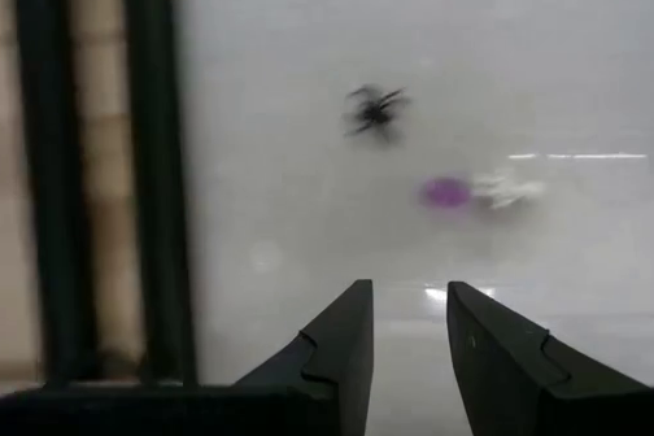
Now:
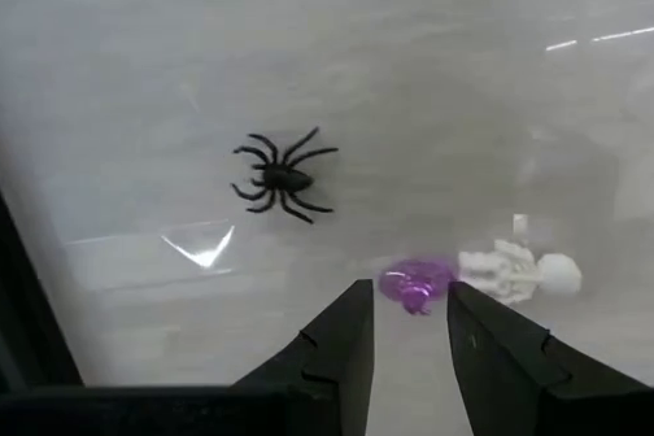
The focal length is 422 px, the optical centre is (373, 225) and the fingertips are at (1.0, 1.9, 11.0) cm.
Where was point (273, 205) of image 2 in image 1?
[364, 131]
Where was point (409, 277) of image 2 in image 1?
[439, 187]
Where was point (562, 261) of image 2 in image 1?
[539, 186]
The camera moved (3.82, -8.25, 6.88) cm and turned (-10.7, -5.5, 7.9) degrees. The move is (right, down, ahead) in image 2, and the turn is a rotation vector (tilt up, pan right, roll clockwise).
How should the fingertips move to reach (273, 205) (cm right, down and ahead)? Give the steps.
Match in image 1: (364, 131)
Lens distortion: small
Corrected for the turn = (364, 131) rotated by (10.7, 5.5, -7.9) degrees = (386, 43)
Parallax in y = 43 - 205 = -162 px
Pixels from centre = 43 - 225 = -182 px
Depth = (focal length * move down - pixels from centre * move ahead) / parallax = (422 * (-8.25) - (-182) * 6.88) / (-162) = (-3481.5 - (-1252.16)) / (-162) = -2229.34 / (-162) = 13.8 cm
Right of the camera = (x - centre x) * depth / focal length = (273 - 373) * 13.8 / 422 = -3.3 cm
Down from the camera = (y - centre y) * depth / focal length = (205 - 225) * 13.8 / 422 = -0.7 cm
From the fingertips = (right, down, depth) - fingertips = (-3.3, -0.7, 13.8) - (1.0, 1.9, 11.0) = (-4.3, -2.6, 2.8) cm
Between the fingers? no
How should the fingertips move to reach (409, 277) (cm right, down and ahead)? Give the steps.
Match in image 1: (439, 187)
Lens distortion: small
Corrected for the turn = (439, 187) rotated by (10.7, 5.5, -7.9) degrees = (473, 92)
Parallax in y = 92 - 277 = -185 px
Pixels from centre = 92 - 225 = -133 px
Depth = (focal length * move down - pixels from centre * move ahead) / parallax = (422 * (-8.25) - (-133) * 6.88) / (-185) = (-3481.5 - (-915.04)) / (-185) = -2566.46 / (-185) = 13.9 cm
Right of the camera = (x - centre x) * depth / focal length = (409 - 373) * 13.9 / 422 = 1.2 cm
Down from the camera = (y - centre y) * depth / focal length = (277 - 225) * 13.9 / 422 = 1.7 cm
From the fingertips = (right, down, depth) - fingertips = (1.2, 1.7, 13.9) - (1.0, 1.9, 11.0) = (0.2, -0.2, 2.9) cm
Between the fingers? no
